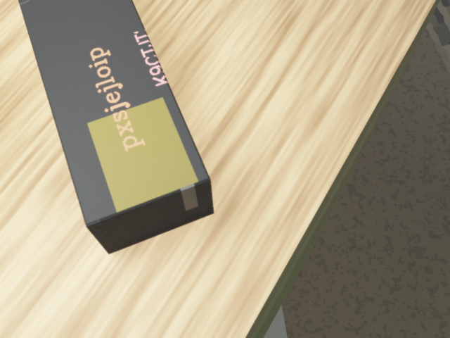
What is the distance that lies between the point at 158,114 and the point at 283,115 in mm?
74

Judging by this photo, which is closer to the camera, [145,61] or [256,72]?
[145,61]

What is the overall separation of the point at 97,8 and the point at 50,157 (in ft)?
0.25

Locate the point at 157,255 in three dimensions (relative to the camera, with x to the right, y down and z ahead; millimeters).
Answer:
(-30, 39, 220)

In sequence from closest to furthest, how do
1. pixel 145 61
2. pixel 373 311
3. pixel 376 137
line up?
pixel 145 61 → pixel 373 311 → pixel 376 137

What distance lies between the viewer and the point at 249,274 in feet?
0.71

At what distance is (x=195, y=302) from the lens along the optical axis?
8.31 inches

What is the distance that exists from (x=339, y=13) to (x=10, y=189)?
0.20 meters

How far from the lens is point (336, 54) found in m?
0.27

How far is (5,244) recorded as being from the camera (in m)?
0.22

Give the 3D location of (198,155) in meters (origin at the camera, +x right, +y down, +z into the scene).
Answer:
(-0.011, -0.005, 0.197)

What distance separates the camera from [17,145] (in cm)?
24.6

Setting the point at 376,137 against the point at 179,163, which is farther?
the point at 376,137

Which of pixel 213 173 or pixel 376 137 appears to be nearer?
pixel 213 173

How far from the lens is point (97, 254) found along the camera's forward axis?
0.22 meters

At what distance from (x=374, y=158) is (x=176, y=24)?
0.78m

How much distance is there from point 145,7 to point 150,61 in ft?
0.27

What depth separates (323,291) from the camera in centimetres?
86.9

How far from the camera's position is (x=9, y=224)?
228mm

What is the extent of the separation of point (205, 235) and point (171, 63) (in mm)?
100

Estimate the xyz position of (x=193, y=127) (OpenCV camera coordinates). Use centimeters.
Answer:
(-1.6, -2.1, 24.9)

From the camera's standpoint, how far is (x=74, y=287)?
0.21 m

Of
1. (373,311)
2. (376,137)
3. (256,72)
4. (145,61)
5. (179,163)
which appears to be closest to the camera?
(179,163)
